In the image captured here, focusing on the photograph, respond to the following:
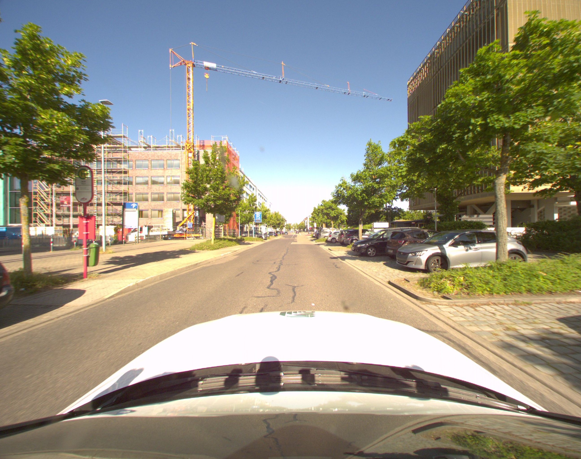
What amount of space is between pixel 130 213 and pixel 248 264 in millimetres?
19922

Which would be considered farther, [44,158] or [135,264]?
[135,264]

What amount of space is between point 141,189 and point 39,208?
1839cm

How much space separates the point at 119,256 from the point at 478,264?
51.8ft

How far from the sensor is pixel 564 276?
4.82 meters

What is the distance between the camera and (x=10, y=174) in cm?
592

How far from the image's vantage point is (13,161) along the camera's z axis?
521 cm

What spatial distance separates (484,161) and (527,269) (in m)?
2.77

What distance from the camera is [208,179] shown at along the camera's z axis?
57.9 ft

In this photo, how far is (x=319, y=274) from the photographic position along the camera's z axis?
7391 mm

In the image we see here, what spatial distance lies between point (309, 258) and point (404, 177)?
6605 millimetres

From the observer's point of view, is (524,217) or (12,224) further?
(12,224)

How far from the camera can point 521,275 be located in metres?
4.90

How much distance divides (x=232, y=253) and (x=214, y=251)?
1.53m

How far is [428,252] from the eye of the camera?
726 centimetres

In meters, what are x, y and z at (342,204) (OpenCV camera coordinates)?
(4.01, -2.01, 18.29)

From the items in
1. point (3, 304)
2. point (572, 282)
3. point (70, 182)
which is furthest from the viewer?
point (70, 182)

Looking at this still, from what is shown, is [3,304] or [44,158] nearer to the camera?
[3,304]

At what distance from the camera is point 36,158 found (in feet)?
17.1

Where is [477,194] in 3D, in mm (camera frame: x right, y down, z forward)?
(22328, -4005, 26483)

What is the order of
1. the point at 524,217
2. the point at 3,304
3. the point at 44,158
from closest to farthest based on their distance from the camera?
the point at 3,304 < the point at 44,158 < the point at 524,217

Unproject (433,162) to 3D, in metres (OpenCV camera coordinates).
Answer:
(4.02, -1.87, 6.30)

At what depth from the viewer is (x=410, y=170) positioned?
651cm
